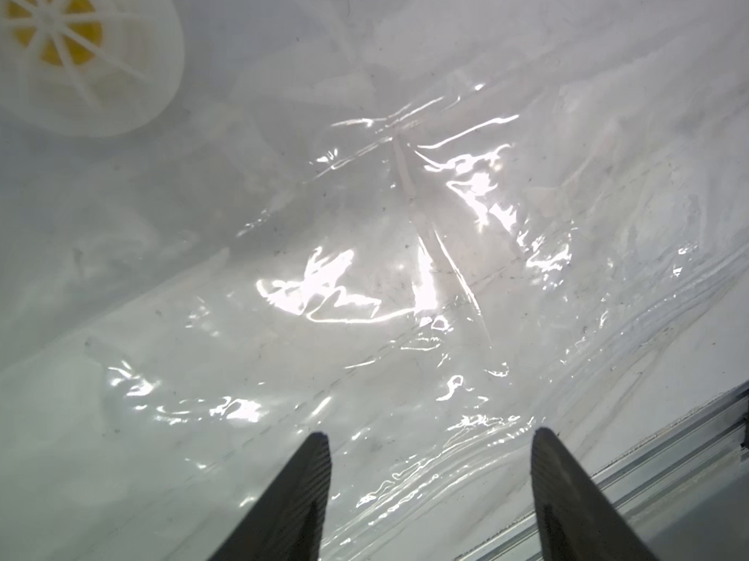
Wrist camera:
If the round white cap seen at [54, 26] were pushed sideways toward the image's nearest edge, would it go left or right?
left
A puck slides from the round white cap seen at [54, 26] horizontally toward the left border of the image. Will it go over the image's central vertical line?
no
